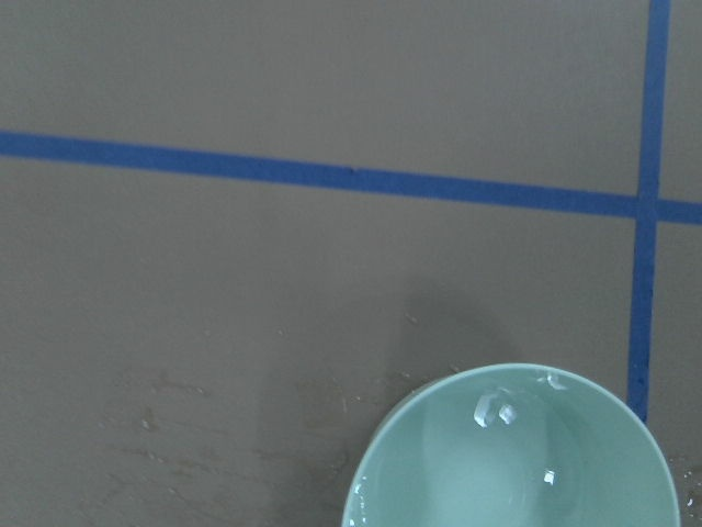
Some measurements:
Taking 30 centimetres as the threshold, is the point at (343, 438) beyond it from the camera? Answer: No
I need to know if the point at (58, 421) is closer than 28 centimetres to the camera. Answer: Yes
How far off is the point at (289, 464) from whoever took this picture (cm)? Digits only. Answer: 22.0
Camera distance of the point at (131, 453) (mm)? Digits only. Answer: 215
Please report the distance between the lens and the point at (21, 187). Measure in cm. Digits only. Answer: 21.5
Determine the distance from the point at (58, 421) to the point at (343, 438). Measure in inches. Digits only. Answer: 4.7
